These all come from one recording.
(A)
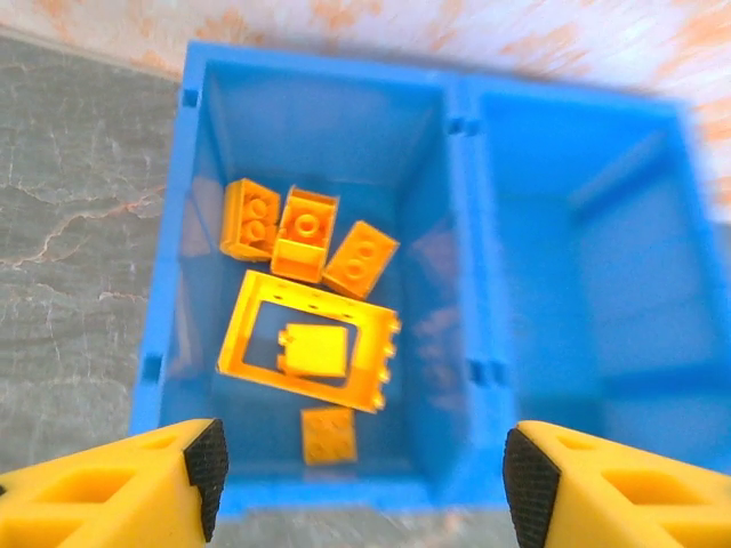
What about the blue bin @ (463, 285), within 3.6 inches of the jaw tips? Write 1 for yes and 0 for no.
0

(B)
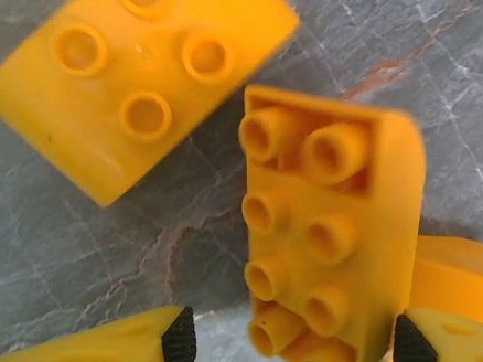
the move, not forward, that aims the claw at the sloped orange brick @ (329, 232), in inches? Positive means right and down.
(+0.2, -1.0)

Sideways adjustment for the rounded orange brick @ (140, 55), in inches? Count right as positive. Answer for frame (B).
-1.1

